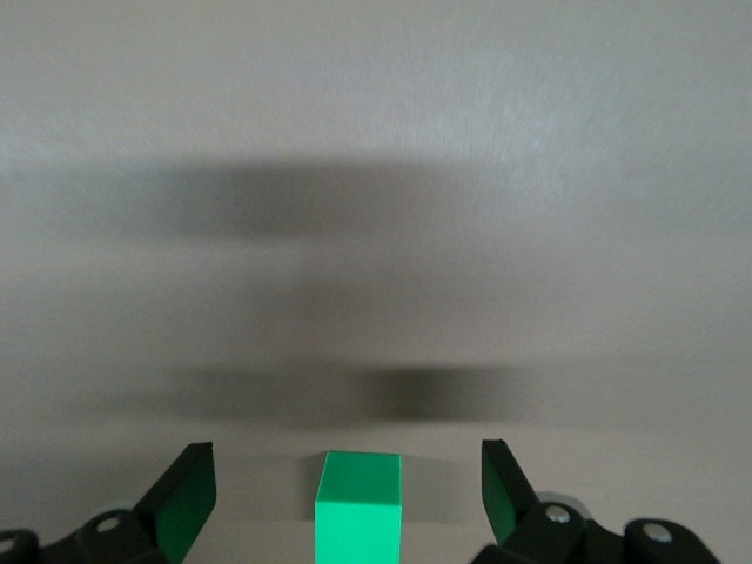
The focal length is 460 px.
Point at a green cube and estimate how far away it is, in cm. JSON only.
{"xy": [361, 492], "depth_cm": 18.5}
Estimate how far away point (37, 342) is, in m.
0.200
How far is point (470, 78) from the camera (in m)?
0.166
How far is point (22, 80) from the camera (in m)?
0.172
